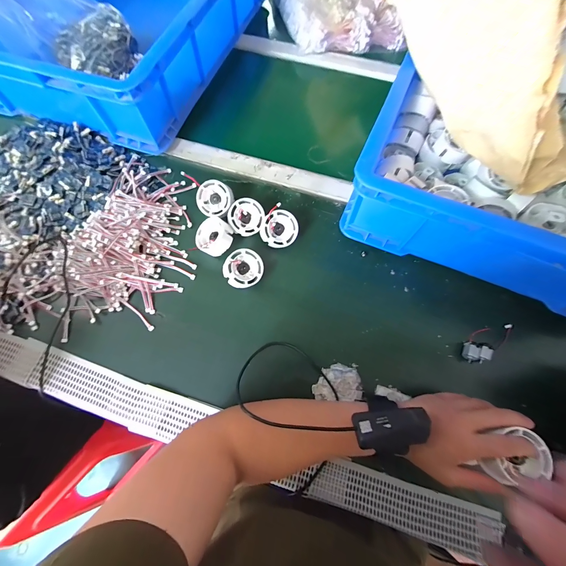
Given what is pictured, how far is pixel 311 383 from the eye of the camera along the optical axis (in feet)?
1.173

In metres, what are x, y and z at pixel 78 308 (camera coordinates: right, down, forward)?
(-0.302, 0.038, 0.385)

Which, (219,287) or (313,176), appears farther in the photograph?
(313,176)

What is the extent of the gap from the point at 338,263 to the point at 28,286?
460mm

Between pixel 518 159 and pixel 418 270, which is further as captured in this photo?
pixel 418 270

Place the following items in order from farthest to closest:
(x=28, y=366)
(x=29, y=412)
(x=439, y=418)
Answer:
(x=29, y=412)
(x=28, y=366)
(x=439, y=418)

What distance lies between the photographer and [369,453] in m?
0.291

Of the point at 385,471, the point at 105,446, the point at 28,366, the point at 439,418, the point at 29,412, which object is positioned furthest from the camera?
the point at 105,446

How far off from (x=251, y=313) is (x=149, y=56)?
1.332 ft

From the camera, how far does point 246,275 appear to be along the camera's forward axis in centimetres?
38.2

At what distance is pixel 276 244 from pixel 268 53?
49.4 centimetres

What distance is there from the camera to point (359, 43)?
0.570 metres

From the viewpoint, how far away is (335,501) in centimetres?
31.2

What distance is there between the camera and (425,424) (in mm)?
254

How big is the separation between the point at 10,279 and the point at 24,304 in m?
0.042

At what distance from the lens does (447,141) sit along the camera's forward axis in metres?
0.388

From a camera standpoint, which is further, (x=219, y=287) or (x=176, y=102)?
(x=176, y=102)

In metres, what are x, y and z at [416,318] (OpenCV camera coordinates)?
(0.196, 0.052, 0.383)

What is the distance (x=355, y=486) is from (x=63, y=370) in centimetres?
41.4

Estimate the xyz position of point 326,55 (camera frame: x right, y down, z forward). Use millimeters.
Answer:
(98, -508, 582)

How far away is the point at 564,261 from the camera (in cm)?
27.8

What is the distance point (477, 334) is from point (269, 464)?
1.061 feet

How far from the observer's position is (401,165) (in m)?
0.388
